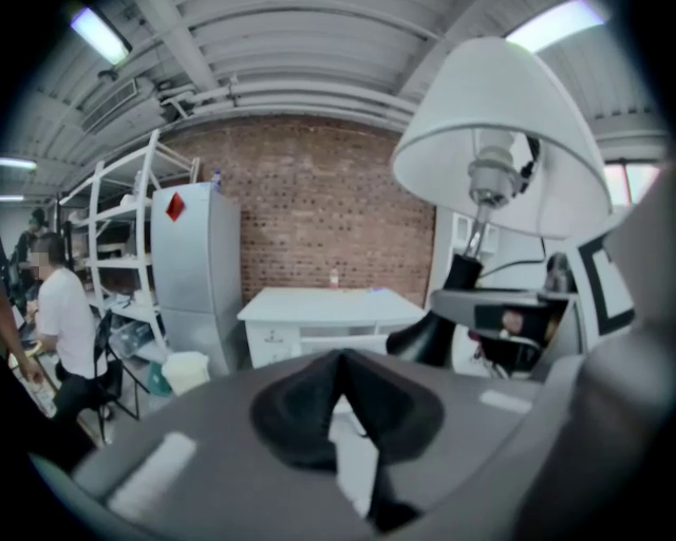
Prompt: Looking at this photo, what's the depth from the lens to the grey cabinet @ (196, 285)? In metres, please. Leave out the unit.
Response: 0.83

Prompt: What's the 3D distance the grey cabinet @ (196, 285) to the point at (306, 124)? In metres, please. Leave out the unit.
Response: 1.75

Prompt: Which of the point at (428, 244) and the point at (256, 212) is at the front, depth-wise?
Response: point at (256, 212)

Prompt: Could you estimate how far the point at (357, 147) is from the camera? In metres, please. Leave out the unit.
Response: 1.39

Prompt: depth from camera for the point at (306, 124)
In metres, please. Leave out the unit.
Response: 1.26

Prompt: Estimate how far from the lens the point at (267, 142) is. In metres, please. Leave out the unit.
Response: 1.24

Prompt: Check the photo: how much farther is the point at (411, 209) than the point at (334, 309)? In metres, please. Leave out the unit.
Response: 0.56

